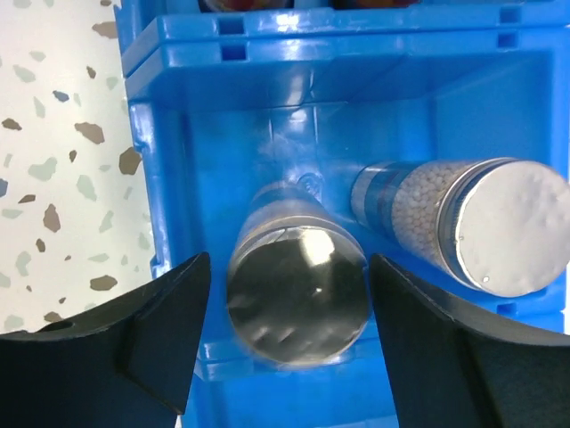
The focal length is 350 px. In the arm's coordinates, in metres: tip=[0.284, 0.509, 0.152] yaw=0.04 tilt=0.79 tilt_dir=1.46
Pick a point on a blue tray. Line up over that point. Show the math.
Blue tray: pixel (234, 115)
Spot straight below the gripper: (288, 261)
Gap right in the image ~ -0.023 m
Gap up in the image ~ 0.086 m
Image right, in the arm's axes = (cos(yaw), sin(yaw)) = (cos(0.04), sin(0.04)) = (0.999, 0.040)
Image up, in the arm's axes = (-sin(yaw), cos(yaw)) = (-0.040, 0.999)
Move = gap right * image right + gap up * image up = -0.023 * (0.999, 0.040) + 0.086 * (-0.040, 0.999) = (-0.026, 0.085) m
Target = tip + move = (0.284, 0.509) + (-0.026, 0.085) = (0.258, 0.594) m
Length of the move = sqrt((-0.026)**2 + 0.085**2) = 0.089 m
Lined up before the move (within 0.02 m)? 0.089 >= 0.02, so no
